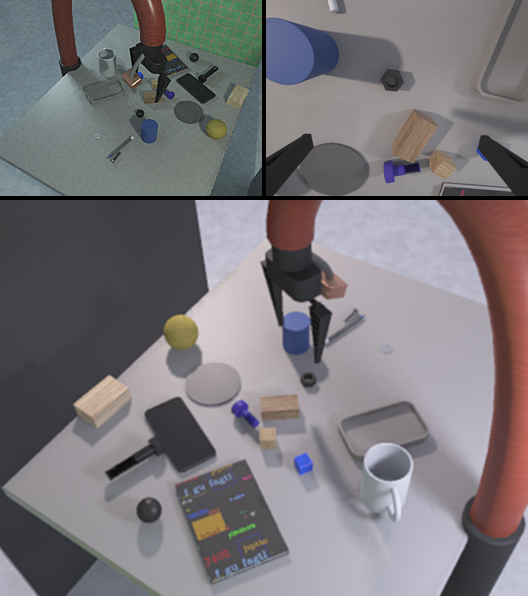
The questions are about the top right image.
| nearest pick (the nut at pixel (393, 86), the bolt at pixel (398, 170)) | the nut |
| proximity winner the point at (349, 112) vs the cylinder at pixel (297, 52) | the cylinder at pixel (297, 52) |
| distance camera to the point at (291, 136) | 21.3 cm |
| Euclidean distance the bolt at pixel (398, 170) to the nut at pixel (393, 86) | 12.6 cm |
